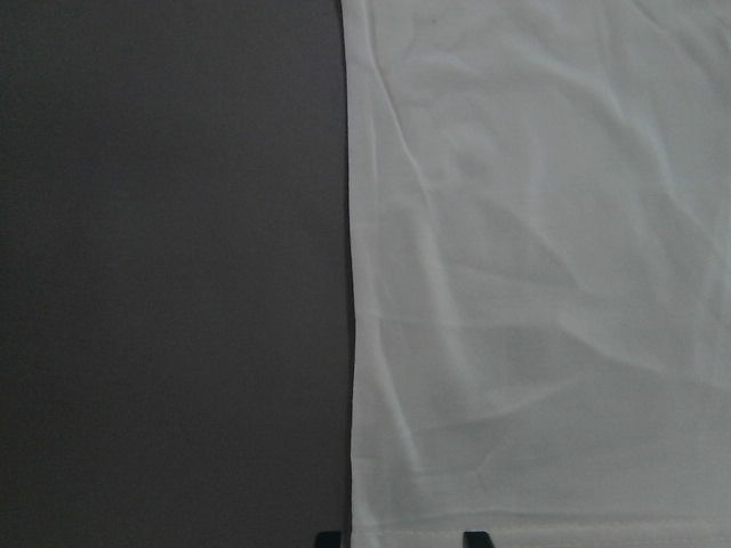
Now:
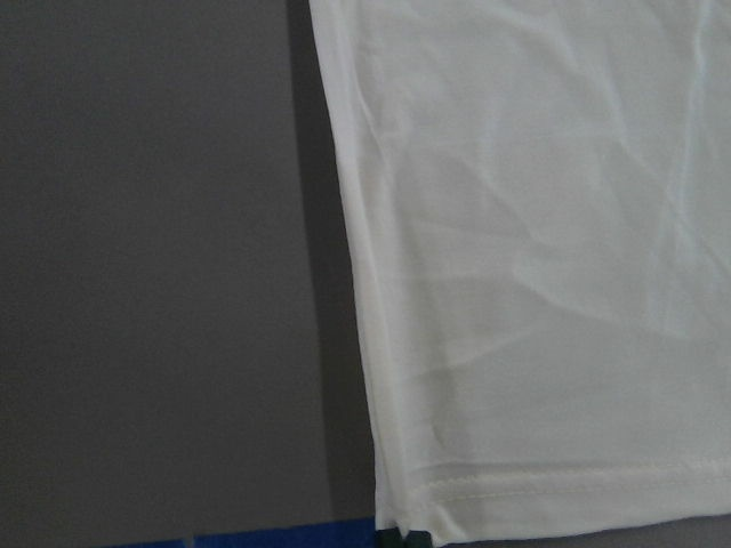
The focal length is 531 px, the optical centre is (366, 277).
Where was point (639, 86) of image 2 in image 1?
[685, 137]
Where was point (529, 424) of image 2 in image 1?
[574, 474]
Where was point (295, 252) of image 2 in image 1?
[344, 297]
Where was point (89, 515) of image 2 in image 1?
out of view
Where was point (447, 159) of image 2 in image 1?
[494, 208]
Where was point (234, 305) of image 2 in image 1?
[284, 347]
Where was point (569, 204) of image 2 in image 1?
[615, 254]
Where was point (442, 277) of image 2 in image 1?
[488, 325]
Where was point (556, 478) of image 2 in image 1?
[602, 531]
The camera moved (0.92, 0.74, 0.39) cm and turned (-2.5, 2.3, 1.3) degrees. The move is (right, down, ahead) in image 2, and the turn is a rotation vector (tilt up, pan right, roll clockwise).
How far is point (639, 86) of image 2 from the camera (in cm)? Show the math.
Same point in image 1: (685, 137)
Lens distortion: small
Corrected for the turn = (685, 137) rotated by (2.5, -2.3, -1.3) degrees = (657, 109)
Shift in y = 109 - 86 = 23 px
Pixels from centre = 109 - 277 = -168 px
Depth = (focal length · move down - pixels from centre · move ahead) / shift = (531 · 0.74 - (-168) · 0.39) / 23 = (392.94 - (-65.52)) / 23 = 458.46 / 23 = 19.9 cm
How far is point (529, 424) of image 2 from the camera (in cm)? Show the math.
Same point in image 1: (574, 474)
Lens distortion: small
Corrected for the turn = (574, 474) rotated by (2.5, -2.3, -1.3) degrees = (551, 441)
Shift in x = 551 - 529 = 22 px
Pixels from centre = 551 - 366 = 185 px
Depth = (focal length · move right - pixels from centre · move ahead) / shift = (531 · 0.92 - 185 · 0.39) / 22 = (488.52 - 72.15) / 22 = 416.37 / 22 = 18.9 cm
